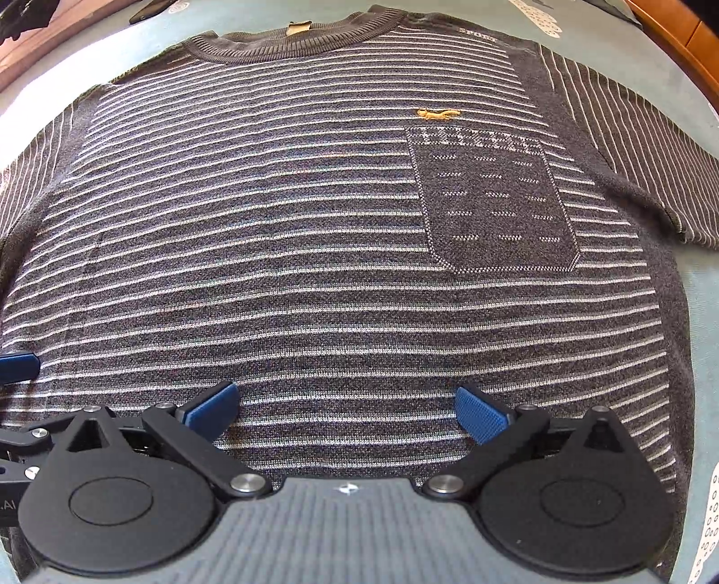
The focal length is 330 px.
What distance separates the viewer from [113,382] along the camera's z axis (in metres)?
0.14

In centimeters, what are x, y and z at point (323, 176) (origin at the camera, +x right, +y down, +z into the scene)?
(-1.4, -7.3, 17.6)

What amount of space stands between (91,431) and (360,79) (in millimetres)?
253

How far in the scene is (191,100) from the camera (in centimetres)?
20.2

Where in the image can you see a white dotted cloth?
[539,19]

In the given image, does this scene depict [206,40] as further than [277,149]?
Yes

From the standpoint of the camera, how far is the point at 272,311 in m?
0.15

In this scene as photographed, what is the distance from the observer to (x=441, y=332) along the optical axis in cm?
15.0

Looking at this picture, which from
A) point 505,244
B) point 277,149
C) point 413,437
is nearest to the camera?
point 413,437

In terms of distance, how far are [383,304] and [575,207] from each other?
14.0 cm

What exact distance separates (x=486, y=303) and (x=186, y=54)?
0.33 metres

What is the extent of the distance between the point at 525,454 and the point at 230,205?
0.581ft

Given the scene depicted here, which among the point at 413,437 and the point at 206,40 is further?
the point at 206,40

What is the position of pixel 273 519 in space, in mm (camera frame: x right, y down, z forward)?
(-12, 33, 44)

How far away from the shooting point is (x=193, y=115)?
0.645 feet

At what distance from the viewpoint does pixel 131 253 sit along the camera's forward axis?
0.17m

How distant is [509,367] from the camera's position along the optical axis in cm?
14.3

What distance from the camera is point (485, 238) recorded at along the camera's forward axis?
0.16 metres
